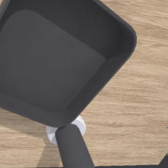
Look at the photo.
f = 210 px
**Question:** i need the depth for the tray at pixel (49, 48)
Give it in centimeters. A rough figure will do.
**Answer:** 37 centimetres

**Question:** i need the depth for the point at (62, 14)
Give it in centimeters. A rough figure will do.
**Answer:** 35 centimetres

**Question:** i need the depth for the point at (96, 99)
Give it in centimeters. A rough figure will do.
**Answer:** 47 centimetres

